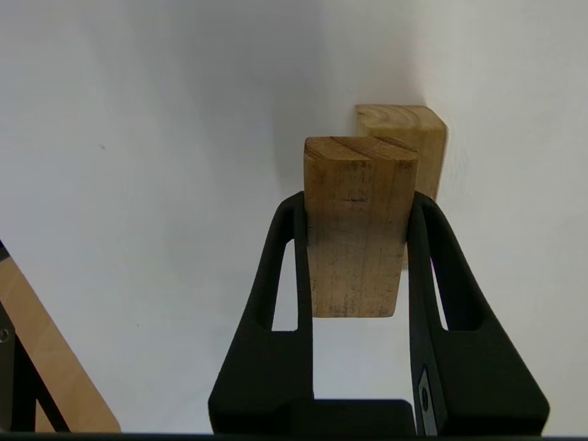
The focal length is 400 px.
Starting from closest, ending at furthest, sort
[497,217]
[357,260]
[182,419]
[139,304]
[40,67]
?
[357,260] < [40,67] < [497,217] < [139,304] < [182,419]

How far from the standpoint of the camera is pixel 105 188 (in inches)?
6.73

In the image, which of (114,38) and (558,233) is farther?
(558,233)

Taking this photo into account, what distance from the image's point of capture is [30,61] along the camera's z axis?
0.483 ft

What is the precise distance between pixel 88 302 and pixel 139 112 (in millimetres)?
103

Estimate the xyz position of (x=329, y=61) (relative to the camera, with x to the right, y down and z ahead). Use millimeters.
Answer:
(13, -58, 145)

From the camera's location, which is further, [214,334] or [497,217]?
[214,334]

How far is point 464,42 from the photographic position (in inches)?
5.51

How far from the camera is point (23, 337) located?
285 mm

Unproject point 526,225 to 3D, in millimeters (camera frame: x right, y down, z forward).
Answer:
(108, 2, 177)

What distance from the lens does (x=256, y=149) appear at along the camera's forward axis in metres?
0.162

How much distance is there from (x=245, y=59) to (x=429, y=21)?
0.067m

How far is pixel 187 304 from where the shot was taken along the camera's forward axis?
202 millimetres

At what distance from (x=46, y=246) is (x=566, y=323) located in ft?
0.875

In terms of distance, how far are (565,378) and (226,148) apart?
0.793ft

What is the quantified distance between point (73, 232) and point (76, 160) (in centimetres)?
3.5

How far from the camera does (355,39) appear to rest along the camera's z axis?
141 millimetres

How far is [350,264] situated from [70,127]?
12.0 cm

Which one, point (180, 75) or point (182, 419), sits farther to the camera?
point (182, 419)

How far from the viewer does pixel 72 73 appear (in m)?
0.149

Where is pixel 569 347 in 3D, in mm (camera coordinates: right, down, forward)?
(159, 73, 218)

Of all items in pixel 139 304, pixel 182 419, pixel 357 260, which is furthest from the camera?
pixel 182 419

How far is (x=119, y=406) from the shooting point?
24.1 centimetres
